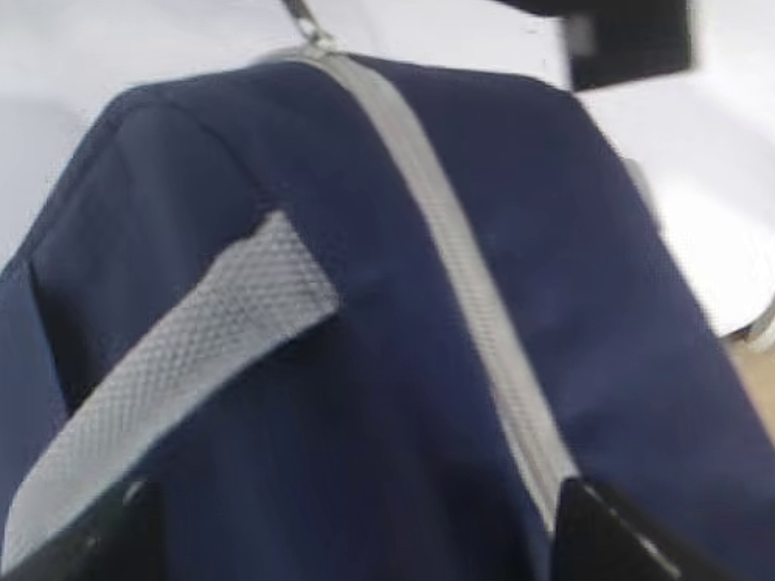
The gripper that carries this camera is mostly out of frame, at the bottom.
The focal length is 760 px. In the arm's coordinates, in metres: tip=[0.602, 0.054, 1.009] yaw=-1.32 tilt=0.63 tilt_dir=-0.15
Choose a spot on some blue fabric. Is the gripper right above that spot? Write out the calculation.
Blue fabric: at (361, 451)
Going straight down, the gripper lands at: (363, 557)
Gap right in the picture ≈ -0.002 m
Gap up in the picture ≈ 0.016 m
Picture right, in the arm's axes = (cos(yaw), sin(yaw)) = (cos(-1.32), sin(-1.32)) = (0.248, -0.969)
Picture up, in the arm's axes = (-sin(yaw), cos(yaw)) = (0.969, 0.248)
Move = gap right × picture right + gap up × picture up = -0.002 × (0.248, -0.969) + 0.016 × (0.969, 0.248) = (0.015, 0.006) m
Target = tip + move = (0.602, 0.054) + (0.015, 0.006) = (0.617, 0.060) m
Distance to move = √(0.015² + 0.006²) = 0.016 m
Lined up (within 0.02 m)? 0.016 < 0.02, so yes
